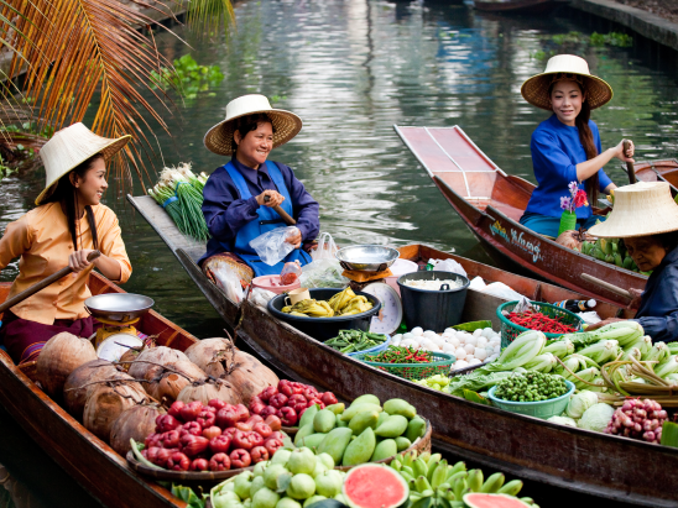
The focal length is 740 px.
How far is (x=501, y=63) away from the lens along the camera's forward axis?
51.2 ft

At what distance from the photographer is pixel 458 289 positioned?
13.6ft

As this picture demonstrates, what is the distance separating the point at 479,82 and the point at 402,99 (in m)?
2.08

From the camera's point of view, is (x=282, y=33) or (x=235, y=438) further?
(x=282, y=33)

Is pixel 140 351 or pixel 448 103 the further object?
pixel 448 103

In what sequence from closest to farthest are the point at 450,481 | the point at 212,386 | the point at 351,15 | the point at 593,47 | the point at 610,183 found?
the point at 450,481 < the point at 212,386 < the point at 610,183 < the point at 593,47 < the point at 351,15

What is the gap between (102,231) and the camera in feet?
13.0

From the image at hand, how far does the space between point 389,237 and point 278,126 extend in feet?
7.88

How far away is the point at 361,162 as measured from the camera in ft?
30.7

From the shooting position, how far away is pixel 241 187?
15.5 ft

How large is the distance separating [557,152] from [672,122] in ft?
20.8

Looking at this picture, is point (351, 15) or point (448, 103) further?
point (351, 15)

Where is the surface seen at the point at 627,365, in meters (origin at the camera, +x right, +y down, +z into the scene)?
(1.22, 0.47, 3.14)

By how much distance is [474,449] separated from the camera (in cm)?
312

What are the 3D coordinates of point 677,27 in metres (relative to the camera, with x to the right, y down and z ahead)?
(6.86, -4.59, 15.04)

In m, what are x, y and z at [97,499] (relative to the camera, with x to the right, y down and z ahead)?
(-1.05, 1.07, 3.23)

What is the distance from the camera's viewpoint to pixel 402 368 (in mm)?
3511

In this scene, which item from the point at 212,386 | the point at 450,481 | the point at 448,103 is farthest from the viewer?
the point at 448,103

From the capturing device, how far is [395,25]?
75.7 feet

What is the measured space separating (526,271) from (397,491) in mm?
3540

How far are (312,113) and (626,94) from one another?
17.4 ft

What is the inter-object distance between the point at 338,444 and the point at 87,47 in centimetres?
337

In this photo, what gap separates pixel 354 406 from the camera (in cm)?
265
